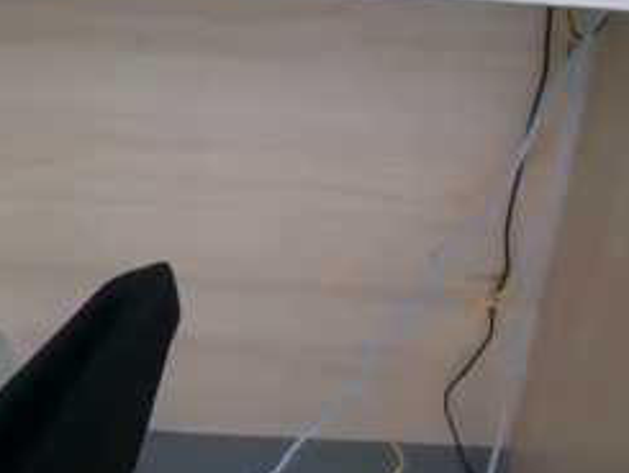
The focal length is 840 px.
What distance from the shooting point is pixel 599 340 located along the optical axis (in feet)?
2.19

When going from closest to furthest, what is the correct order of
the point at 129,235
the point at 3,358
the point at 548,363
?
the point at 548,363 → the point at 129,235 → the point at 3,358

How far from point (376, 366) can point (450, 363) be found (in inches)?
3.85

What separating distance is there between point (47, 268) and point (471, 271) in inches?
19.61

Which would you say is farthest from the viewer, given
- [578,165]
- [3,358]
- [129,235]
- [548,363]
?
[3,358]

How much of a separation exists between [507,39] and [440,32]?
62 mm

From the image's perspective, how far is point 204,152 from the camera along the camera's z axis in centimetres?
91.7

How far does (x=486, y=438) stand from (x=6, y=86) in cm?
73.7

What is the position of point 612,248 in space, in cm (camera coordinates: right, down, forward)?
(24.0, 0.8, 65.3)

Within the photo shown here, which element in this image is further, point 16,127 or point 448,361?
point 448,361

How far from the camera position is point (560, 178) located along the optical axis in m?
0.85

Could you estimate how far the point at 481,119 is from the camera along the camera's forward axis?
0.84 meters

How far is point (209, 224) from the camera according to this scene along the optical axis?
978 mm

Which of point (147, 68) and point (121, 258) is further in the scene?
point (121, 258)

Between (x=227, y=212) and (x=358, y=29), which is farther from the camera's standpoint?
(x=227, y=212)

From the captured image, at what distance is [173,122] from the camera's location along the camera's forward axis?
0.90 meters

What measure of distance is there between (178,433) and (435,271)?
48.7 centimetres

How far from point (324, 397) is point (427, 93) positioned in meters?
0.49

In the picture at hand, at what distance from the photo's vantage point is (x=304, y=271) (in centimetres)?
100.4

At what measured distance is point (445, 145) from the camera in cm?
86.6

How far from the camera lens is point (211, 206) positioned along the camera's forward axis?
0.96m

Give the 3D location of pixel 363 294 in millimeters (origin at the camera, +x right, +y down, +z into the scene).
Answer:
(63, 70, 1017)

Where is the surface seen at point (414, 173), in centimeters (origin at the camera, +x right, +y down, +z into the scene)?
(11.0, -6.5, 89.5)
